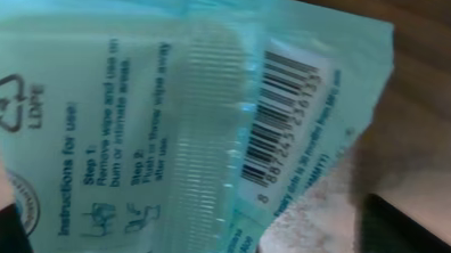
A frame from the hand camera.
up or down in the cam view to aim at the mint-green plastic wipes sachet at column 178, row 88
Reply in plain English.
Up, in its own frame.
